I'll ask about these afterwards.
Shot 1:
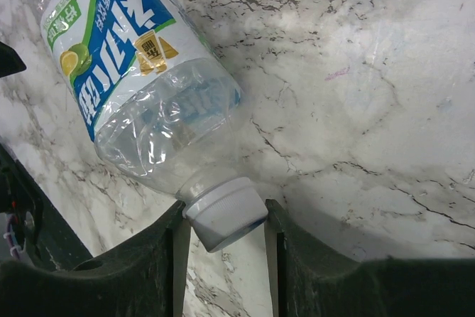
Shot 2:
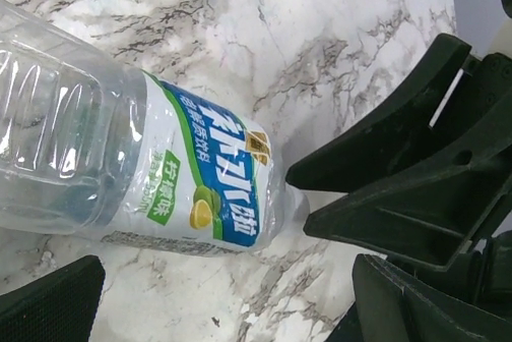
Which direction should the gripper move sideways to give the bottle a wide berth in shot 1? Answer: Right.
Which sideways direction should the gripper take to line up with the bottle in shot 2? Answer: Left.
